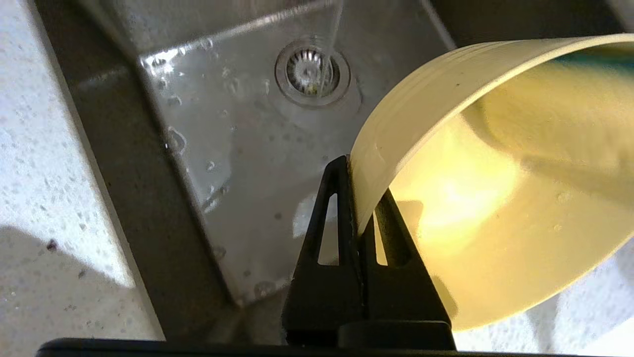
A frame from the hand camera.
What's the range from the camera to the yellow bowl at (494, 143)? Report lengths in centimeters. Approximately 16.0cm.
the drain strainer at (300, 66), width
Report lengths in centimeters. That'd be about 12.0cm.
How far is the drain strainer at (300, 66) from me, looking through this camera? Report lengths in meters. Its depth is about 0.512m.
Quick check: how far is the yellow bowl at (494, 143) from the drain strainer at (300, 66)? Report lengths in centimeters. Roughly 40.8cm in a straight line.
